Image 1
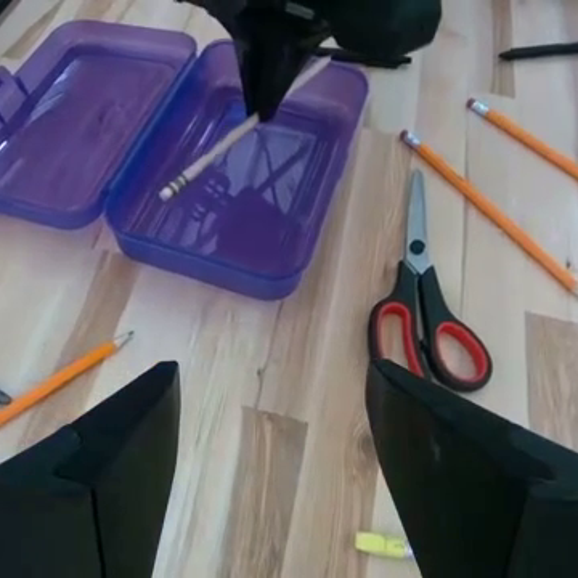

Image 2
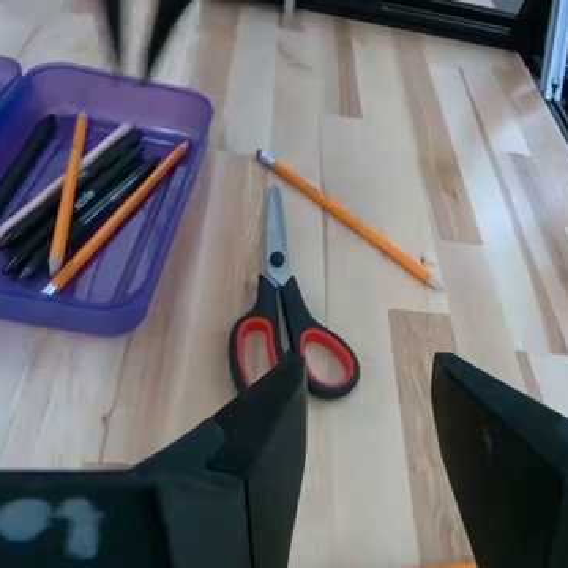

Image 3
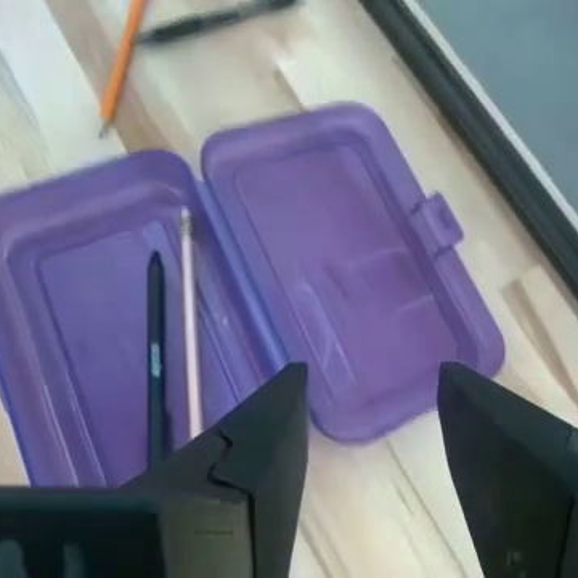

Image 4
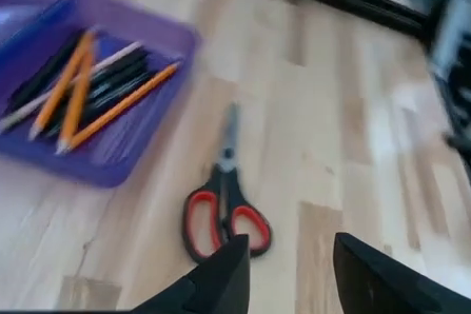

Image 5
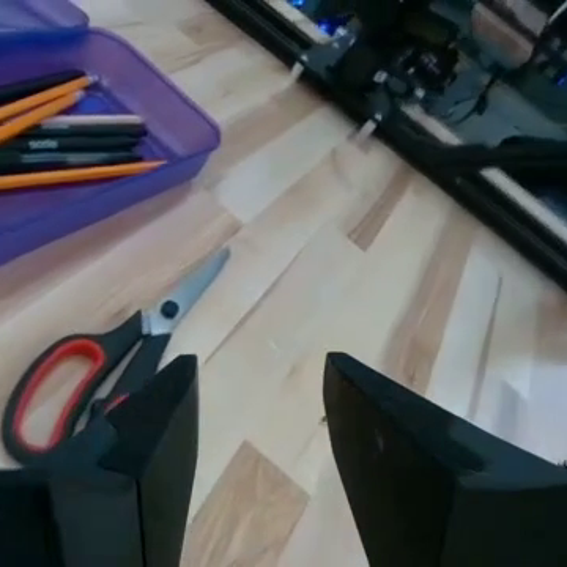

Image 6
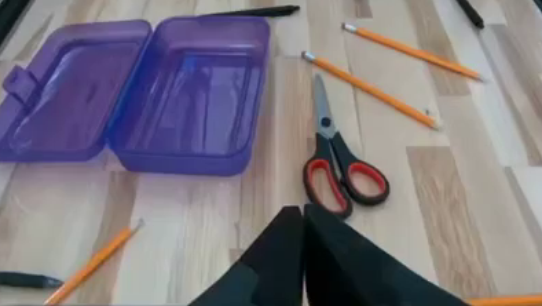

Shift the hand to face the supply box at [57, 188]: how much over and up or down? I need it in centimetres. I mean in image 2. left by 19.7 centimetres, up by 0.1 centimetres
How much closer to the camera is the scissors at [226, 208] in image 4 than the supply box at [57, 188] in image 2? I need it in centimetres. 5.0 centimetres
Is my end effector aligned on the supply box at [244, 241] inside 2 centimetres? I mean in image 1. nope
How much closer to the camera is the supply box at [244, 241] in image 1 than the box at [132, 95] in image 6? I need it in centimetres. 10.4 centimetres
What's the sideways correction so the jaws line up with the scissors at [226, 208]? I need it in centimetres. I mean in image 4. left by 4.4 centimetres
